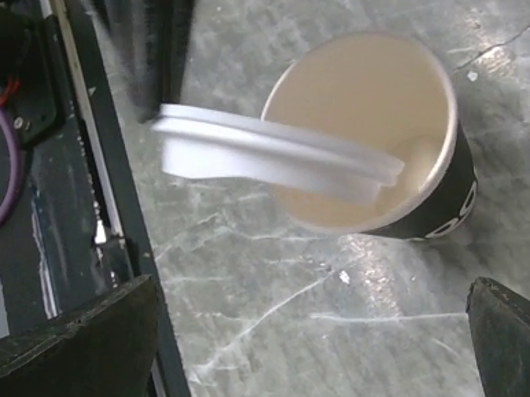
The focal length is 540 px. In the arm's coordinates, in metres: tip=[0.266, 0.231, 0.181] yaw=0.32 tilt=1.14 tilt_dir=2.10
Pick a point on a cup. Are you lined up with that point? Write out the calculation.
Cup: pixel (375, 89)
Going straight down, the gripper lands at: (452, 317)
Gap right in the picture: about -0.004 m
Gap up in the picture: about 0.090 m
Picture right, in the arm's axes = (cos(yaw), sin(yaw)) = (cos(0.32), sin(0.32)) = (0.949, 0.315)
Picture up, in the arm's axes = (-sin(yaw), cos(yaw)) = (-0.315, 0.949)
Move = gap right * picture right + gap up * picture up = -0.004 * (0.949, 0.315) + 0.090 * (-0.315, 0.949) = (-0.032, 0.084) m
Goal = tip + move = (0.266, 0.231) + (-0.032, 0.084) = (0.234, 0.315) m
Length of the move = sqrt((-0.032)^2 + 0.084^2) = 0.090 m
Lined up (within 0.02 m)? 0.090 >= 0.02, so no
